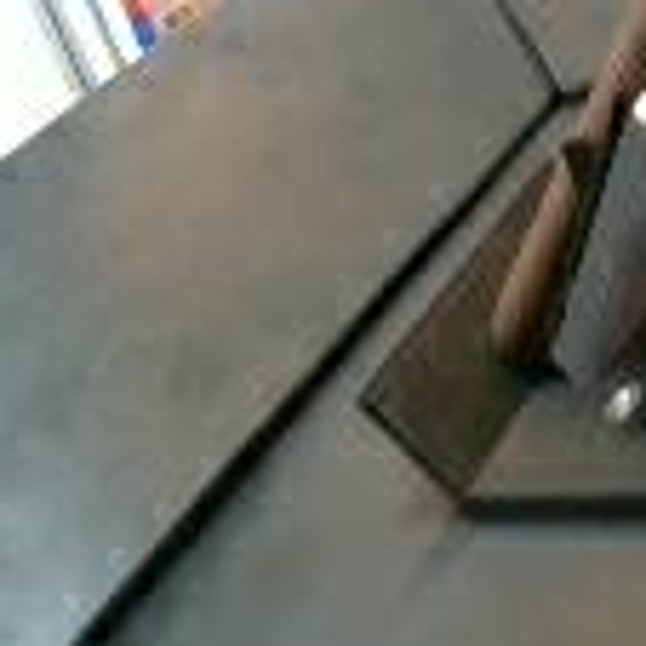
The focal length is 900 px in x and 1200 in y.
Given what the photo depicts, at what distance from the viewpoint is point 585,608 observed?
21.0 cm

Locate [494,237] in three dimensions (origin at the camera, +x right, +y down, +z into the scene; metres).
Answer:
(0.060, -0.023, 0.316)

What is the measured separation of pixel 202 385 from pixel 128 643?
3.89 inches

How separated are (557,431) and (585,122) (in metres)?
0.07

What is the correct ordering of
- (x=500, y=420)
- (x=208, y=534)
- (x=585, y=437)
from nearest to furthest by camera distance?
(x=585, y=437), (x=500, y=420), (x=208, y=534)

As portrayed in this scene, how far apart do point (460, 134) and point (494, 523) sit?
292mm

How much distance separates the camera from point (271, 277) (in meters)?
0.45

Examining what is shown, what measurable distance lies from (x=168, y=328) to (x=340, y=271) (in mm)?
89

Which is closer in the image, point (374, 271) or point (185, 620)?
point (185, 620)

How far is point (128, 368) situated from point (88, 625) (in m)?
0.10

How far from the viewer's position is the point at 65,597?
1.149 feet

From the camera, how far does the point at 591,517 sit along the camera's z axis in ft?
0.76

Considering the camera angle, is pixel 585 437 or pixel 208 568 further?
pixel 208 568

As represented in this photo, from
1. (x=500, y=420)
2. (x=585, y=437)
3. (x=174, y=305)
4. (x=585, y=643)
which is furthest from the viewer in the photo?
(x=174, y=305)

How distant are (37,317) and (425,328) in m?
0.21

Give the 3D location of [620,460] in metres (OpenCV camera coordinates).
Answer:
(0.076, 0.026, 0.231)

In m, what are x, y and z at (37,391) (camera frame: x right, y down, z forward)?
(-0.128, 0.023, 0.400)

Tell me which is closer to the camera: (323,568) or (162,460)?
(323,568)

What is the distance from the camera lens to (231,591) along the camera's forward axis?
322 millimetres

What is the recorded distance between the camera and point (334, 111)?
1.714ft

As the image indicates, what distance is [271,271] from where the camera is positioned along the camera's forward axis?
45.0 cm

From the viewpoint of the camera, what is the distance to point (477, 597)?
0.24 m

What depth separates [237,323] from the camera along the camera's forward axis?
0.43 metres
